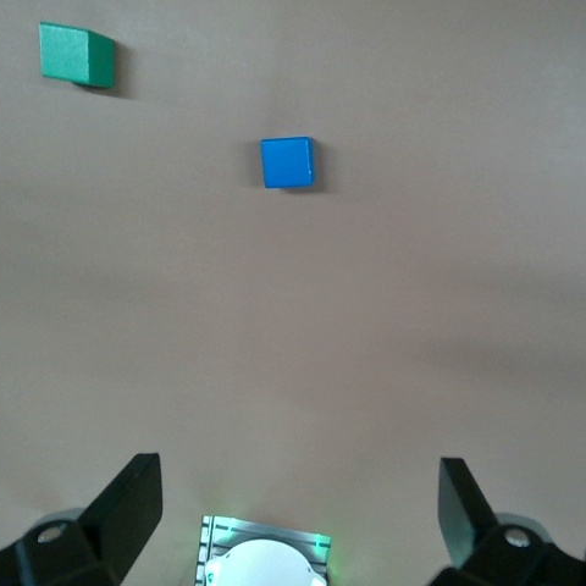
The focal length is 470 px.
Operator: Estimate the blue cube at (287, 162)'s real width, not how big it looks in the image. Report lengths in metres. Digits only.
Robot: 0.056
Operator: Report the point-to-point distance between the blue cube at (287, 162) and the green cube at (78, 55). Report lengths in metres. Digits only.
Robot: 0.227
